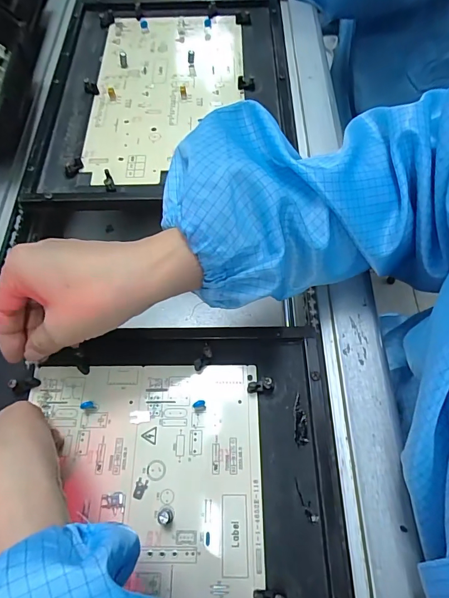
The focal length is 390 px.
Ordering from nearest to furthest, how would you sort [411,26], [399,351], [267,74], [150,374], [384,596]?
1. [384,596]
2. [150,374]
3. [399,351]
4. [267,74]
5. [411,26]

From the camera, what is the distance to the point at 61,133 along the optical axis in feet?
1.36

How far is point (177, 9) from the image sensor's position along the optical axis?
19.99 inches

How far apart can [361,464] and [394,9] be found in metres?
0.57

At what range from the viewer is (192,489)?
0.870 feet

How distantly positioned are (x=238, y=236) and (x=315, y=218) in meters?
0.06

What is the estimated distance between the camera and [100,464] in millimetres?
272

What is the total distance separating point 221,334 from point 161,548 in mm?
150

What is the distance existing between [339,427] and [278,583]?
0.10 metres

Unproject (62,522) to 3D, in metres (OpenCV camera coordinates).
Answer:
(-0.070, 0.097, 0.167)

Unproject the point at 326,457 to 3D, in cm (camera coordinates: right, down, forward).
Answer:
(7.1, 11.1, 26.9)

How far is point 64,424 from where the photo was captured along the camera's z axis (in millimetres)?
284

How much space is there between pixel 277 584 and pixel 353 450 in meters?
0.10

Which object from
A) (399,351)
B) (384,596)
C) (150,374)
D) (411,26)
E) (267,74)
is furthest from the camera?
(411,26)

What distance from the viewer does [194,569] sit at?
24.5 centimetres

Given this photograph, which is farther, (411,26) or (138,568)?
(411,26)

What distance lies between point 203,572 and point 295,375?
144 millimetres

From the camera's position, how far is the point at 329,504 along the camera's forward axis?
9.98 inches

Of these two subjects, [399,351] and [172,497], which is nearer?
[172,497]

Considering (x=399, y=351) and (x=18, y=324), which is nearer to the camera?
(x=18, y=324)

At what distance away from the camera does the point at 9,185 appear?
1.220ft

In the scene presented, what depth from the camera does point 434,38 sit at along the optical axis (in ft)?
1.83

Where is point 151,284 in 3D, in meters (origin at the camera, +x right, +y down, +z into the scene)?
(-0.043, -0.009, 0.226)
